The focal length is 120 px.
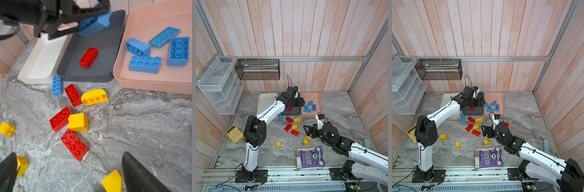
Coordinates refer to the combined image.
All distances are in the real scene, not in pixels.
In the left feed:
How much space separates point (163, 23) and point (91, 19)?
0.296m

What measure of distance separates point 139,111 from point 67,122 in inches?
6.74

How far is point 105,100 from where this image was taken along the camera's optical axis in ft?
1.029

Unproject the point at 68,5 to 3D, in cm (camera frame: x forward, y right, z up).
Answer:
(12.4, -3.1, 9.6)

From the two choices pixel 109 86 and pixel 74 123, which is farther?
pixel 109 86

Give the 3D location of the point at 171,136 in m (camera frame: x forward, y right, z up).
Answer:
(0.249, 0.130, -0.067)

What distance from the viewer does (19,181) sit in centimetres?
26.5

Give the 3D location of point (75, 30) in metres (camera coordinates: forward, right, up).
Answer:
(0.217, -0.040, 0.118)

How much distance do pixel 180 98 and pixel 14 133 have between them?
1.479ft

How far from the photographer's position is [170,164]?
230 mm

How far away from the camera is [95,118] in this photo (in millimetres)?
299

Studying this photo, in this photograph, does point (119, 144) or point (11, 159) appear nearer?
point (11, 159)

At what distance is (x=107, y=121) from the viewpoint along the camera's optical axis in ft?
0.945

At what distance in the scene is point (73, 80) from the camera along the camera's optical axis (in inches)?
14.48

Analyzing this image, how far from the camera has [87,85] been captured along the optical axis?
35.6cm

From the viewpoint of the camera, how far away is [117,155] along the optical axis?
0.822ft

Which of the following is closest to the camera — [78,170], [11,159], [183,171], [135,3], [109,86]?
[11,159]

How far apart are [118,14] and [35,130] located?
0.463 m

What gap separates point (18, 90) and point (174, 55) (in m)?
0.527

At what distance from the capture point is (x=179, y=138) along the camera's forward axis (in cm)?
24.5

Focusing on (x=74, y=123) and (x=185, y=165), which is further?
(x=74, y=123)

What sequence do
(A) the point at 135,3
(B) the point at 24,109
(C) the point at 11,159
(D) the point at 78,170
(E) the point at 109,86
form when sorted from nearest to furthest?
(C) the point at 11,159
(D) the point at 78,170
(E) the point at 109,86
(B) the point at 24,109
(A) the point at 135,3

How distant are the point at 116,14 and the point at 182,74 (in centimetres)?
28.7
